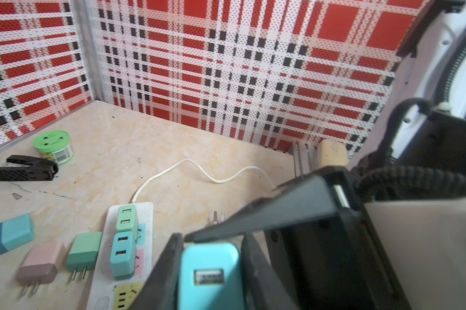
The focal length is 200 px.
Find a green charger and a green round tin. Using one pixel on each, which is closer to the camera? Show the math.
Green charger: at (83, 251), depth ≈ 29.8 cm
Green round tin: at (53, 146), depth ≈ 43.1 cm
Depths: 29.8 < 43.1
Closer: green charger
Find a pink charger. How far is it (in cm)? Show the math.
Position in the image: (41, 260)
Opposite edges: (27, 254), (57, 273)
Size in pixels = √((57 − 27)² + (273 − 254)²) = 36 px
Actual size ≈ 5.0 cm
Distance from the camera = focal length × actual size ÷ size in pixels = 200 × 5.0 ÷ 36 = 27.8 cm
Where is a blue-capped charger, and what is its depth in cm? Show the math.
Position in the image: (11, 233)
Opposite edges: (5, 220), (16, 247)
Size in pixels = √((16 − 5)² + (247 − 220)²) = 29 px
Actual size ≈ 4.5 cm
Distance from the camera = focal length × actual size ÷ size in pixels = 200 × 4.5 ÷ 29 = 31.0 cm
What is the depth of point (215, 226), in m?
0.096
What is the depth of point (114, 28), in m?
0.628
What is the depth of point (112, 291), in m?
0.262
